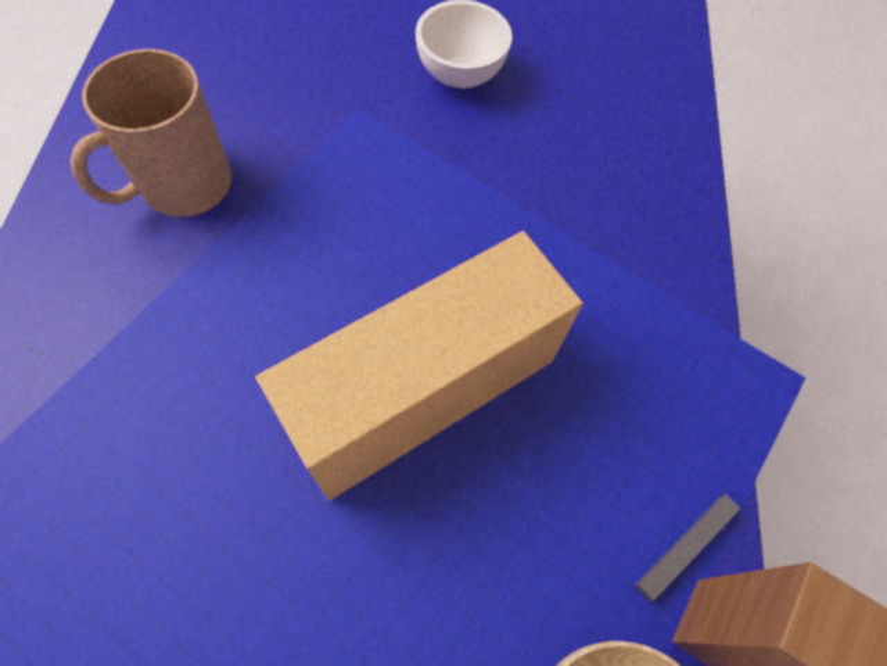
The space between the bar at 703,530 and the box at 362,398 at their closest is 0.146 m.
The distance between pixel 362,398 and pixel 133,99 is 0.316 m.
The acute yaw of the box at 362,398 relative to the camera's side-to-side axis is 33°.
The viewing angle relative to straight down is 25°.
